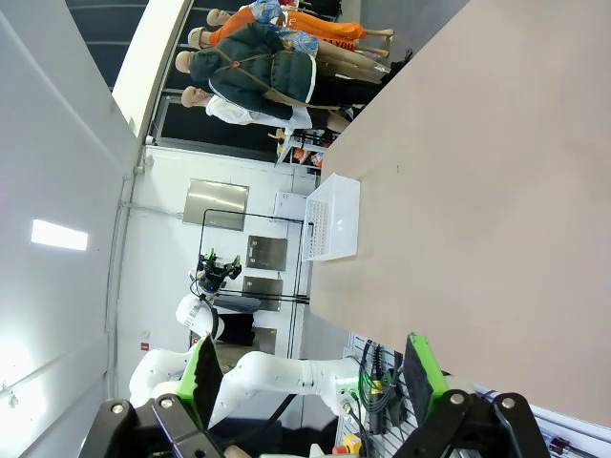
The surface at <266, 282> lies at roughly 4.20 m from the camera.
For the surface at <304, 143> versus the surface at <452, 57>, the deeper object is the surface at <304, 143>.
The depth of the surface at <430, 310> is 0.52 m.
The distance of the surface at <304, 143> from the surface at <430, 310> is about 2.83 m.
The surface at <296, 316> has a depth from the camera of 4.33 m.
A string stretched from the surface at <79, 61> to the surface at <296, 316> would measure 3.66 m.
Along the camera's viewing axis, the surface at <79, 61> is 1.94 m out.
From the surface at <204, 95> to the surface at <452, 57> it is 2.19 m.
